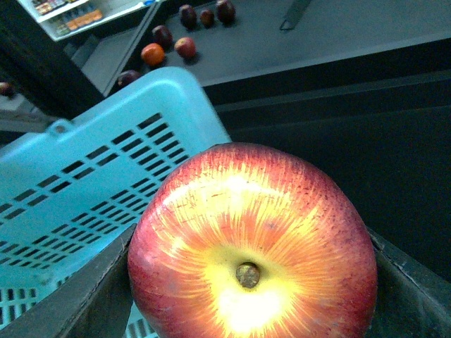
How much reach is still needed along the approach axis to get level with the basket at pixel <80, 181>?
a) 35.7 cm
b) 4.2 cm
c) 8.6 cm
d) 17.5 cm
d
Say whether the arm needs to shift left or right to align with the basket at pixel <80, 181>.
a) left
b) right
a
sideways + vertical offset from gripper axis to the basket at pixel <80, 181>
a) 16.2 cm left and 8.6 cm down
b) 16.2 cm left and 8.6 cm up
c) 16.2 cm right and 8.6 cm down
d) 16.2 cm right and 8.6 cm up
a
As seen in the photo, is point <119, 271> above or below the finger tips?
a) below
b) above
a
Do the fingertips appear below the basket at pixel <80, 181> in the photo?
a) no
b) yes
b
